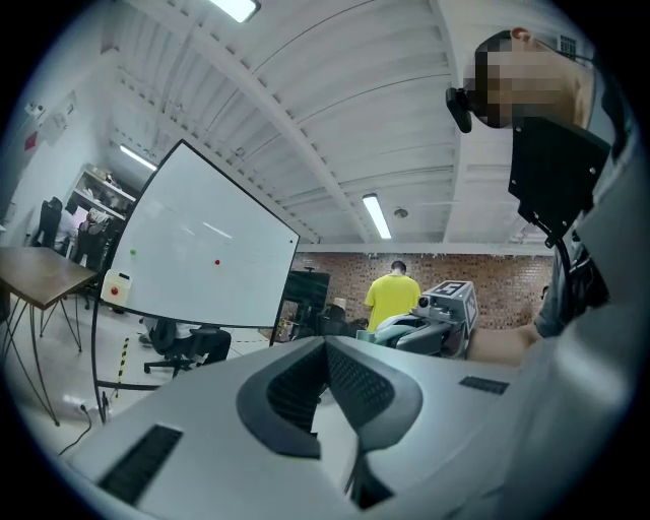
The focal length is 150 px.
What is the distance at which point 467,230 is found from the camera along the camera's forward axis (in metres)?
2.845

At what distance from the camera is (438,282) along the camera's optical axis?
3130mm

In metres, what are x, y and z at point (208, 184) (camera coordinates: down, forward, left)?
(-0.500, 0.851, 0.818)

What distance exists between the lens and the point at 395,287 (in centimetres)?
170.7

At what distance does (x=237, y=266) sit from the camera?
110.7 centimetres

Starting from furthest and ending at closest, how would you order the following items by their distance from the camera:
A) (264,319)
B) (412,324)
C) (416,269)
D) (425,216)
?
(416,269) > (425,216) > (264,319) > (412,324)

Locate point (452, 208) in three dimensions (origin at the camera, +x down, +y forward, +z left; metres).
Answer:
(-0.858, 2.235, -2.269)

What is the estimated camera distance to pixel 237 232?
1094 millimetres

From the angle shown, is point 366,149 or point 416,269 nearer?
point 366,149

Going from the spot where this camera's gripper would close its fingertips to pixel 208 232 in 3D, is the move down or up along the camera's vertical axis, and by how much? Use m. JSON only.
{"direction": "up", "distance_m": 0.220}

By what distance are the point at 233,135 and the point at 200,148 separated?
34.35 inches

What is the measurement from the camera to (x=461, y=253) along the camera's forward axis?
3.055 metres

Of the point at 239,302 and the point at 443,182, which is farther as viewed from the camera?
the point at 443,182

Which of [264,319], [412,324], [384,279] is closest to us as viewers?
[412,324]

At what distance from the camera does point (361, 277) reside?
13.322 ft

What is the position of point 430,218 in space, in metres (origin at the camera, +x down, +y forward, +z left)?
(-0.862, 3.086, -2.387)

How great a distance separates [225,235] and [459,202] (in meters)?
3.259

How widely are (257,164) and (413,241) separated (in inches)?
162.08

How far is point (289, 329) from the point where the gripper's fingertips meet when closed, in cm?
414.0

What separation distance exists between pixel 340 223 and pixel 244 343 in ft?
12.543

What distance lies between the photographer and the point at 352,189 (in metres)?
2.861

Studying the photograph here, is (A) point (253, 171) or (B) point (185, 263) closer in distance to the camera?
(B) point (185, 263)

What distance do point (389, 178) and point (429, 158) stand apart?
28.90 inches

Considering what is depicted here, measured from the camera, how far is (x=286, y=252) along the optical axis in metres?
1.608

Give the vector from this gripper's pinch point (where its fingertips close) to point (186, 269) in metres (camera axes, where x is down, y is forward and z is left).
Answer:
(0.032, 0.658, 0.896)

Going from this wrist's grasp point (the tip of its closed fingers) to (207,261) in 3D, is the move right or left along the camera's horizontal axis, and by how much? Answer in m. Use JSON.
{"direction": "left", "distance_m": 0.825}

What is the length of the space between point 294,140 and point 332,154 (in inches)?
26.41
